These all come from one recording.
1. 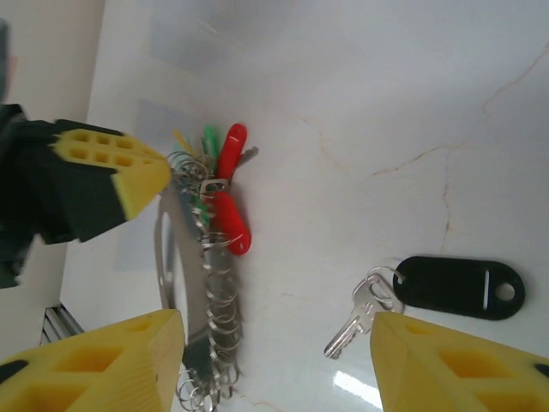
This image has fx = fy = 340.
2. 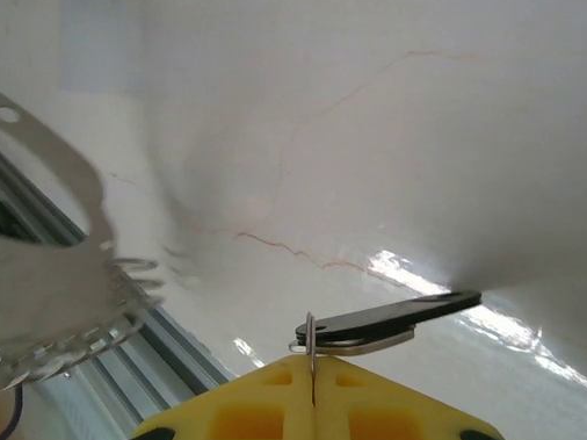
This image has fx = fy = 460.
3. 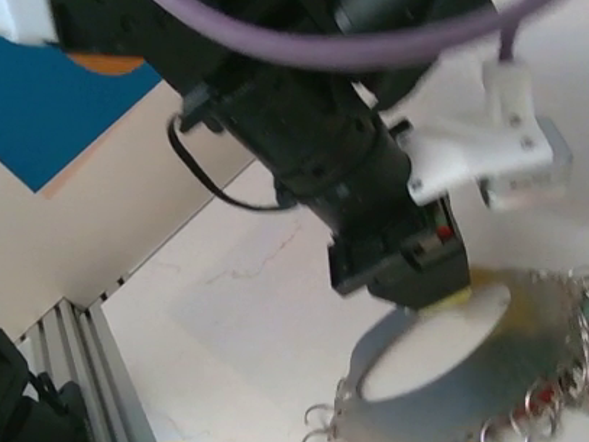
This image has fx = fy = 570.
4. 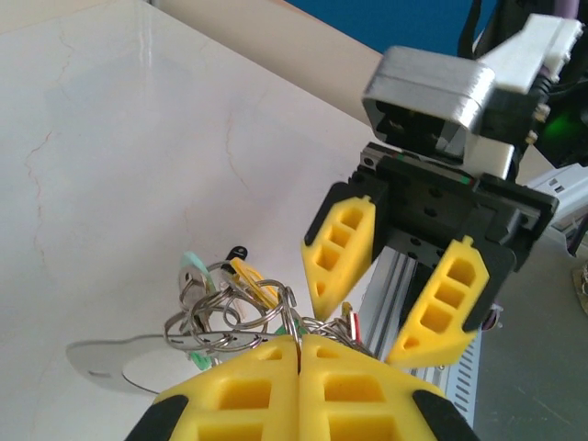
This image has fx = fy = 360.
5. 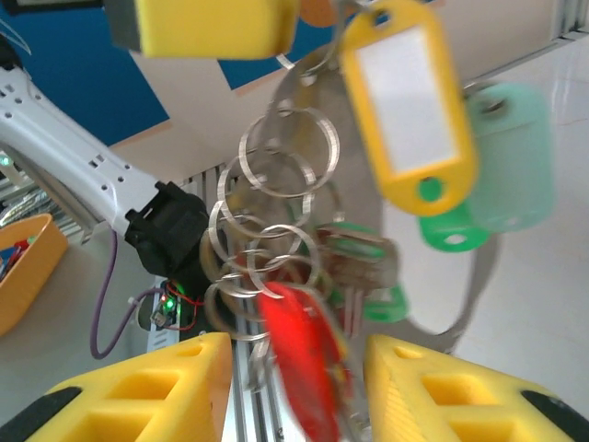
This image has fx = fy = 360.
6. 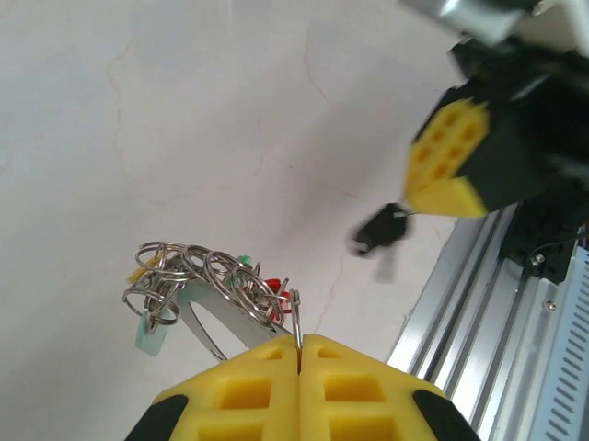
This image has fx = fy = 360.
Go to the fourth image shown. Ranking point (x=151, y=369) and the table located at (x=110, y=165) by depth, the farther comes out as the table located at (x=110, y=165).
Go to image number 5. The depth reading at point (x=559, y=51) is 61.0 cm.
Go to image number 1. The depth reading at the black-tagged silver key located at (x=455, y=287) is 13.0 cm.
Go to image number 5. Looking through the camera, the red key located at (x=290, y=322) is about 8.7 cm away.
